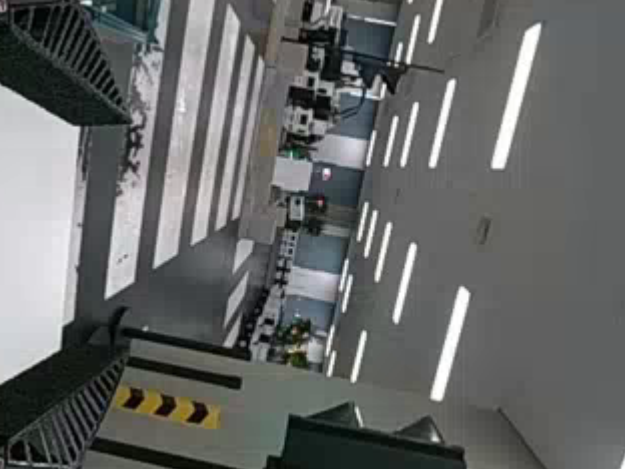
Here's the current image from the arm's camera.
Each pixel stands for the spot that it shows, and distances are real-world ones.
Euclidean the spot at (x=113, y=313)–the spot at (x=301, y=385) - 4.4 feet
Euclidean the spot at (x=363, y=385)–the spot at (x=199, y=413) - 4.1 feet
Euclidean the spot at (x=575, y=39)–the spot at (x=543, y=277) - 5.7 feet
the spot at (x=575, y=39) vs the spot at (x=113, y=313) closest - the spot at (x=113, y=313)
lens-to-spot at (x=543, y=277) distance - 9.9 feet
